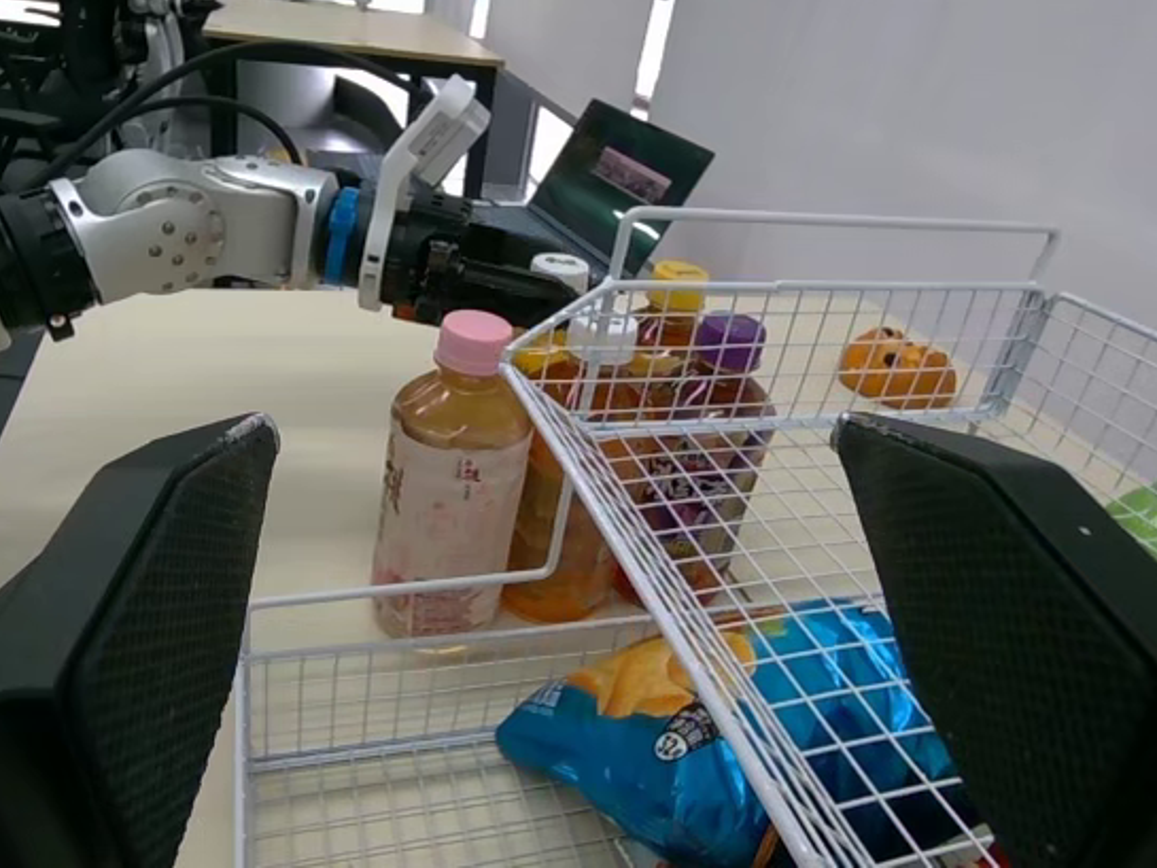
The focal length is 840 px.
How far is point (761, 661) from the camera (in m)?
0.271
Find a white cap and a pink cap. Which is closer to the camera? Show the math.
White cap: at (567, 268), depth ≈ 40.6 cm
Pink cap: at (474, 338), depth ≈ 33.8 cm
Depths: 33.8 < 40.6
Closer: pink cap
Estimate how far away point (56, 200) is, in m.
0.361
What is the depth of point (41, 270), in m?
0.348
